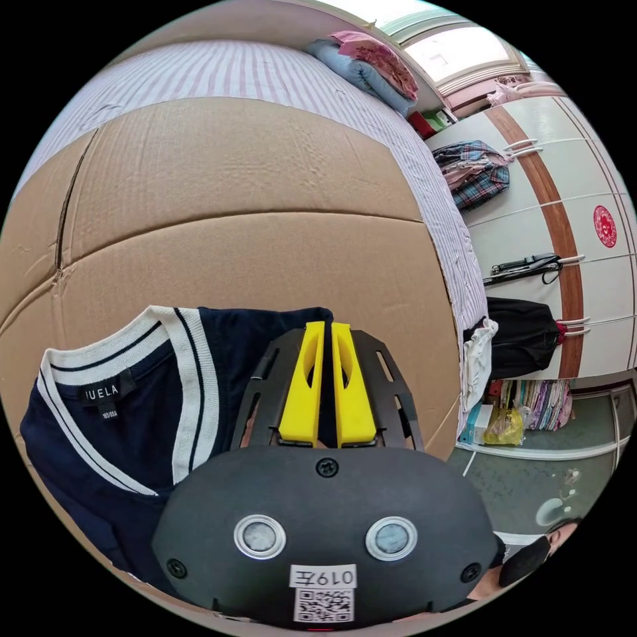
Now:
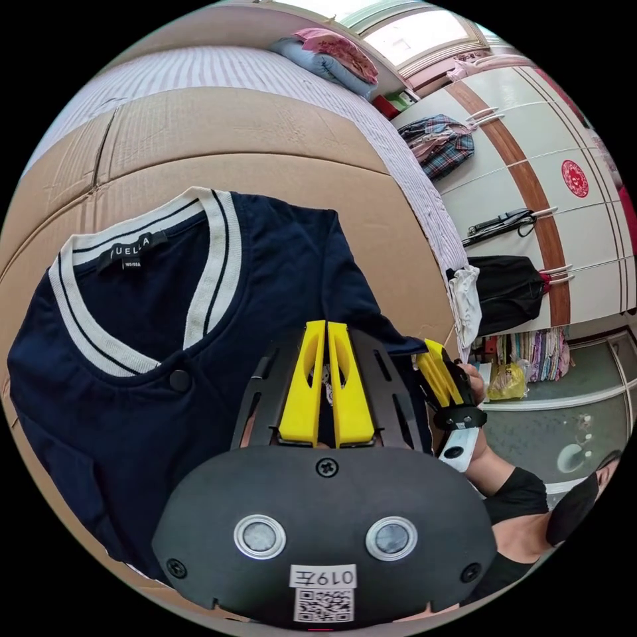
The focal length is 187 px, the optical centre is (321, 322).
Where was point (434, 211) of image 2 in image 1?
[462, 255]
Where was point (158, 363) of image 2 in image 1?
[156, 494]
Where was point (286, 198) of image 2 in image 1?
[282, 296]
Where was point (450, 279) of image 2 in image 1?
[466, 340]
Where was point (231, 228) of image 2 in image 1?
[205, 369]
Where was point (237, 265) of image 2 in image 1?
[214, 413]
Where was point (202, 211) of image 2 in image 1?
[168, 341]
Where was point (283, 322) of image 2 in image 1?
hidden
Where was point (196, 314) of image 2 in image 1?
[180, 461]
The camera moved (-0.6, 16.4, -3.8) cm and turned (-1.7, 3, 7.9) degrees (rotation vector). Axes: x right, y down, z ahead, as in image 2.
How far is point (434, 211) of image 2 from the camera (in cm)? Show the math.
Same point in image 1: (462, 255)
Lens distortion: too large to triangulate
Depth by eye ≈ 81.8 cm
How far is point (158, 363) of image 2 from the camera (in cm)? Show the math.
Same point in image 1: (156, 494)
Lens distortion: too large to triangulate
Depth by eye ≈ 12.9 cm
